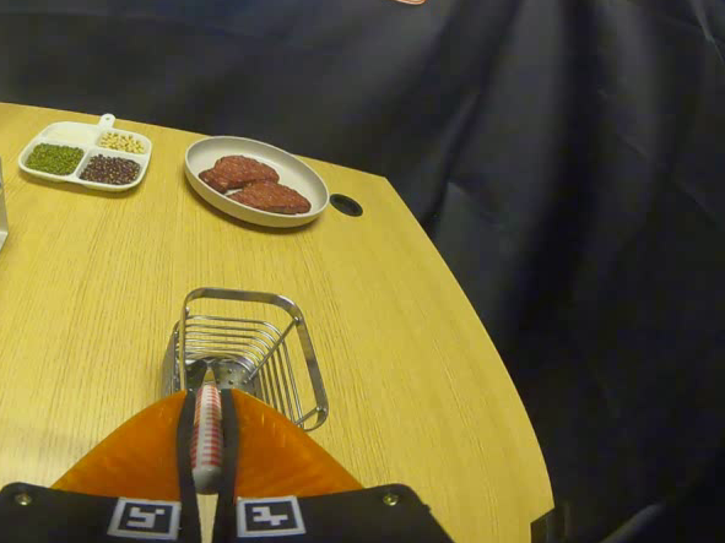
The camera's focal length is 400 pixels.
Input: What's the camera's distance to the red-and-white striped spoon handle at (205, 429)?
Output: Around 10.8 centimetres.
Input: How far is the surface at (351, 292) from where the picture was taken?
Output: The depth is 43.6 centimetres.
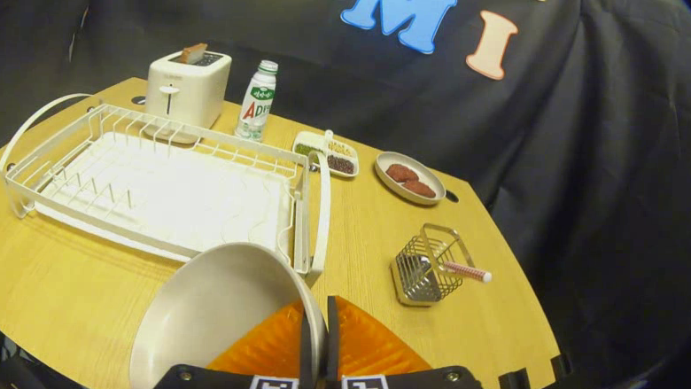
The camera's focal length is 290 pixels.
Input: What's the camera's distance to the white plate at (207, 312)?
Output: Around 18.2 centimetres.
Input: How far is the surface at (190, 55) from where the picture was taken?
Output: The depth is 42.1 centimetres.
